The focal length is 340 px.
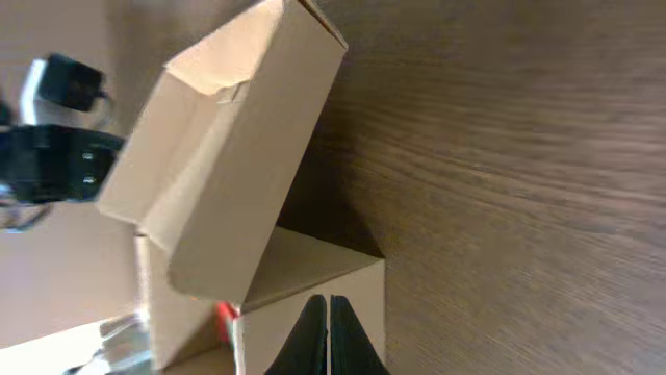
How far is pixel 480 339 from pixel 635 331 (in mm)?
64

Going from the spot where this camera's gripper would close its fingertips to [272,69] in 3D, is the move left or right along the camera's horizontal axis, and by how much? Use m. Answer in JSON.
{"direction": "left", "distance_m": 0.024}

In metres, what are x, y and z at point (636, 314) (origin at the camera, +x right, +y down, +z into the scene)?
(0.114, 0.047, 0.125)

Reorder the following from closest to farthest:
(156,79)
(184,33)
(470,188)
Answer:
(470,188) → (184,33) → (156,79)

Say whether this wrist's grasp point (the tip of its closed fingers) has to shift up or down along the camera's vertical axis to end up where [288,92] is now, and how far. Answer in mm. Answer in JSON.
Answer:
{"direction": "up", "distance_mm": 76}

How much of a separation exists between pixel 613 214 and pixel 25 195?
38.5 cm

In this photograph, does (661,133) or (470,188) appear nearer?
(661,133)

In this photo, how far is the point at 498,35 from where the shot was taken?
0.15 meters

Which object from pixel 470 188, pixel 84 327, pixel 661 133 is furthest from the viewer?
pixel 84 327

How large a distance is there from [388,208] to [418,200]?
0.02m

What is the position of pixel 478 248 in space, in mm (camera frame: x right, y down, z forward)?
(73, 31, 167)

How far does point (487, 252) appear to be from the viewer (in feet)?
0.54

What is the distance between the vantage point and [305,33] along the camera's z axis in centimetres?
14.9

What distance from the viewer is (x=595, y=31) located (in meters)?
0.12

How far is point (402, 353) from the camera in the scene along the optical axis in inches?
8.29

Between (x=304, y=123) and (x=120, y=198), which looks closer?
(x=304, y=123)

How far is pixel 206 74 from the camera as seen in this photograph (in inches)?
10.40

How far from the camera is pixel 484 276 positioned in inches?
6.54

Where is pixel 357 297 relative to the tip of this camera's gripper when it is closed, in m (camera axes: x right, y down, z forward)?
(0.017, 0.031, 0.105)

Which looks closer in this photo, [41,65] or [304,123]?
[304,123]

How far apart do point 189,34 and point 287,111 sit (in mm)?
326

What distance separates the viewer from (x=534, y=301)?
15.0cm

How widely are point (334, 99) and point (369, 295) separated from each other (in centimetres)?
13.0

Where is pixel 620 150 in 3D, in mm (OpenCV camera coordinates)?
(107, -13, 123)

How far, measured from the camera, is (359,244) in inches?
8.97

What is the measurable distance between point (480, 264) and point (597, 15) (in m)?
0.11

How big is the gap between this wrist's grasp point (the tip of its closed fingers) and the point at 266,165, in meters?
0.07
